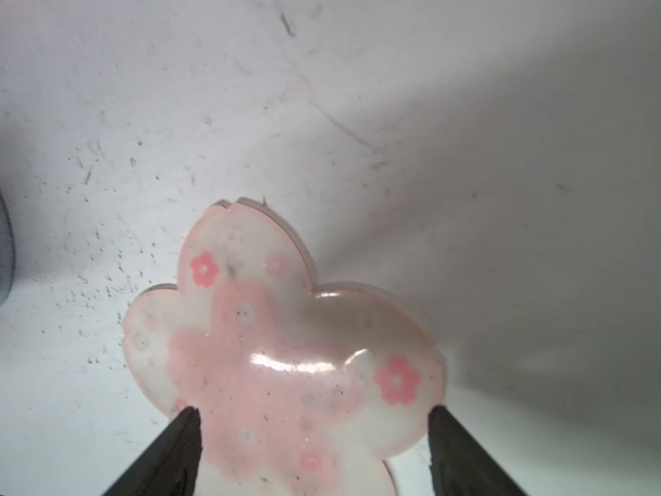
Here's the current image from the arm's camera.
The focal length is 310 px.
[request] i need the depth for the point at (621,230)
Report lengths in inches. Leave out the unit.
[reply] 3.5
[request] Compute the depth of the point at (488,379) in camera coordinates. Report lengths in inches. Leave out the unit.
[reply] 4.2
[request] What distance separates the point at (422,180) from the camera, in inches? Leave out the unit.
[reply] 4.0
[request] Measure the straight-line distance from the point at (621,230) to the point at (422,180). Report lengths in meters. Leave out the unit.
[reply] 0.054
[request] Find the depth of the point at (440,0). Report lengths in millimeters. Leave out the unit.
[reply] 91
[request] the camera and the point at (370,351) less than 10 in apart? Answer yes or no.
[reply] Yes.
